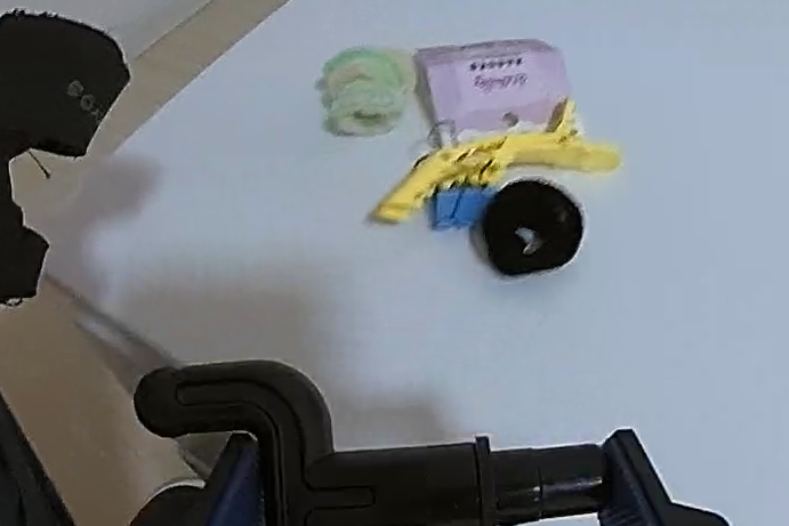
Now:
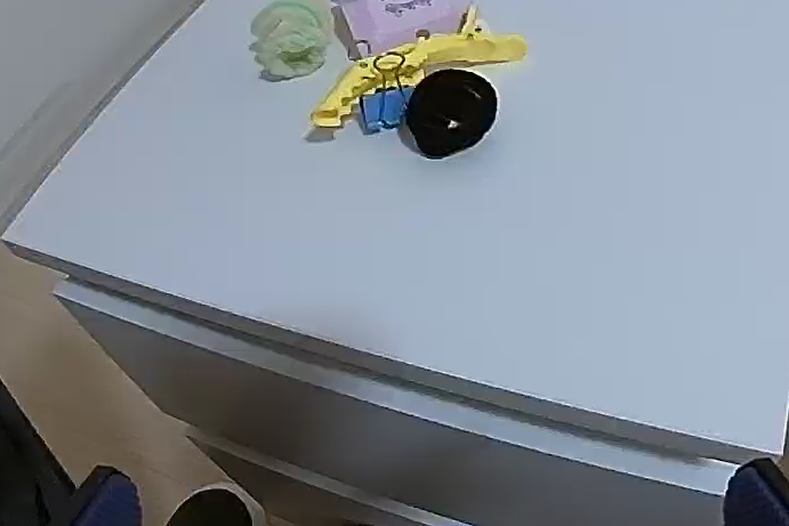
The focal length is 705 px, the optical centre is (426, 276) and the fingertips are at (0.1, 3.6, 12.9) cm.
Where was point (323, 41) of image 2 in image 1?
[402, 104]
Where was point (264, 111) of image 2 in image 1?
[325, 172]
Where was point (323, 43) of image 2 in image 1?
[401, 106]
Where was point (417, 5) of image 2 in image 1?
[510, 83]
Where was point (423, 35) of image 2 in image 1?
[510, 122]
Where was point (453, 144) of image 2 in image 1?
[529, 265]
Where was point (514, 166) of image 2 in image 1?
[590, 300]
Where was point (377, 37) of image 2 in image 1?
[461, 114]
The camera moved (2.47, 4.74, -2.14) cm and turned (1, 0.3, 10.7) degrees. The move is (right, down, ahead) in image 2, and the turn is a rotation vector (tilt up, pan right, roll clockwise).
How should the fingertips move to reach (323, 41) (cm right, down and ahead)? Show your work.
In image 1: (402, 104)
Lens distortion: too large to triangulate
Estimated depth ~ 32.1 cm
Right of the camera ~ -4.9 cm
Down from the camera ~ -11.2 cm
From the fingertips = (right, down, depth) - fingertips = (-4.9, -11.2, 32.1) - (0.1, 3.6, 12.9) = (-5.0, -14.8, 19.2) cm
Between the fingers? no
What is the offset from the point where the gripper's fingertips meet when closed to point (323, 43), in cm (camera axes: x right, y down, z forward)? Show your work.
In image 1: (401, 106)
Lens distortion: too large to triangulate
Estimated depth ~ 32.3 cm
Right of the camera ~ -4.9 cm
Down from the camera ~ -11.2 cm
From the fingertips = (right, down, depth) - fingertips = (-4.9, -11.2, 32.3) - (0.1, 3.6, 12.9) = (-5.0, -14.8, 19.4) cm
Between the fingers? no
